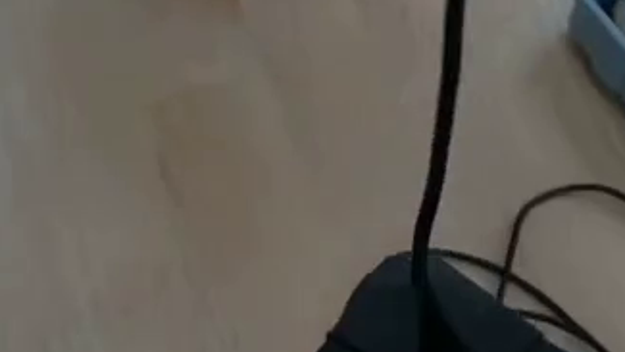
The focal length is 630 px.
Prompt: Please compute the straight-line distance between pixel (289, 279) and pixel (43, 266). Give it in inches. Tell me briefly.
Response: Roughly 2.8 inches.

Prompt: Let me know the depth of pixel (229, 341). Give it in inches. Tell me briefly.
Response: 7.1 inches from the camera.

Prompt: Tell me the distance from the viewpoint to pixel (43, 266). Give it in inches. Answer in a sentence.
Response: Pixel (43, 266) sits about 7.3 inches away.

